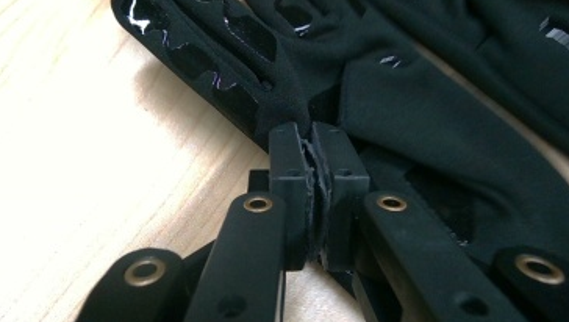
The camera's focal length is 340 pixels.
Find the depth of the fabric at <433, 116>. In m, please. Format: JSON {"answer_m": 0.154}
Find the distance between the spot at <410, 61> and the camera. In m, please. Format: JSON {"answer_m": 0.161}
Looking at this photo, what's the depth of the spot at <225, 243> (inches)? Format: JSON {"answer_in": 2.6}
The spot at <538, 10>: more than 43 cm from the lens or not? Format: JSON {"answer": false}
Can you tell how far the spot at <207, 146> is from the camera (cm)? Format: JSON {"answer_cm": 12.0}
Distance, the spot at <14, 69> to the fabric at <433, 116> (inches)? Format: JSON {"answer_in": 6.5}
